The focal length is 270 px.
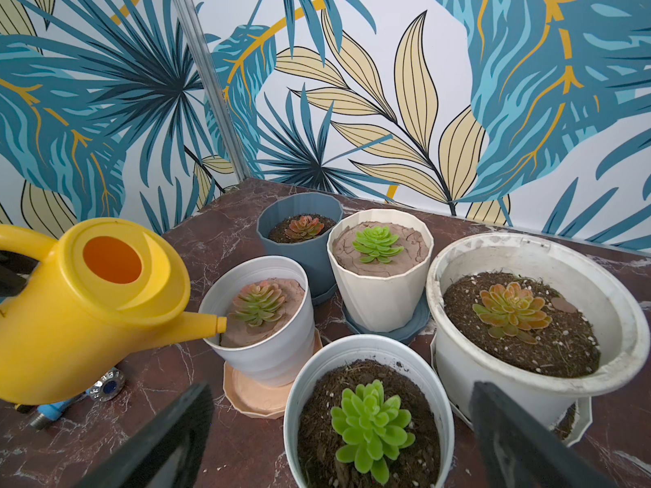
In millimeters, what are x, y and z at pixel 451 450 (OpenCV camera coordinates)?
(86, 131, 183)

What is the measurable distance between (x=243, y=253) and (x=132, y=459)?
54.6cm

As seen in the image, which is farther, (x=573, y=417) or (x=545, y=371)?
(x=573, y=417)

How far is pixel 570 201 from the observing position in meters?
0.47

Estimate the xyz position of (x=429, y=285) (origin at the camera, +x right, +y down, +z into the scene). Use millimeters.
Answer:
(103, 38, 264)

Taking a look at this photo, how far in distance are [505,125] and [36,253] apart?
612 millimetres

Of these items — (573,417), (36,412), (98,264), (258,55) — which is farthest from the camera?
(258,55)

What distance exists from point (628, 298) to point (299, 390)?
29.0cm

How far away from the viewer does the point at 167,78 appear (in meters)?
0.70

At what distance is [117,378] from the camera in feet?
1.30

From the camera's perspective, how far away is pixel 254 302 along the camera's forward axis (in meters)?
0.33

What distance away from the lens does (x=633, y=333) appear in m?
0.20

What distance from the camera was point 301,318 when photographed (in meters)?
0.30

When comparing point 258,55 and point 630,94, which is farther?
point 258,55

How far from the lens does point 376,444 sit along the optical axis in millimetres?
199

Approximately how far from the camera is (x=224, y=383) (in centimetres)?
36.8

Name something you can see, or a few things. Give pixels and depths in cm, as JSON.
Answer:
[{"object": "pink-green succulent", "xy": [258, 302], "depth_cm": 33.1}, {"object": "bright green succulent", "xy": [371, 421], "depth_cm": 20.7}, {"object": "white pot", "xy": [269, 350], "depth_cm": 29.4}]

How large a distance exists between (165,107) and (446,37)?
66.2 centimetres
